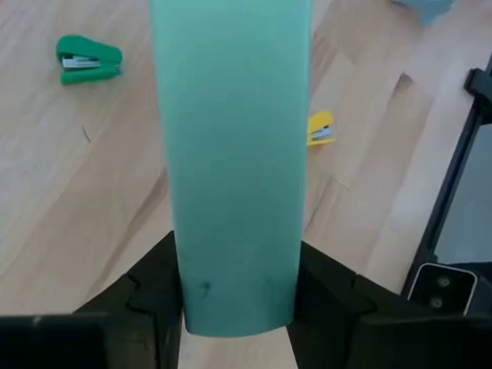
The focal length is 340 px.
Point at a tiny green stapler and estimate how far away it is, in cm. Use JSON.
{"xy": [90, 60], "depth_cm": 20.7}
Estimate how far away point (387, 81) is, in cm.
30.5
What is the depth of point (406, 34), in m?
0.317
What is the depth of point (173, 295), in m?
0.073
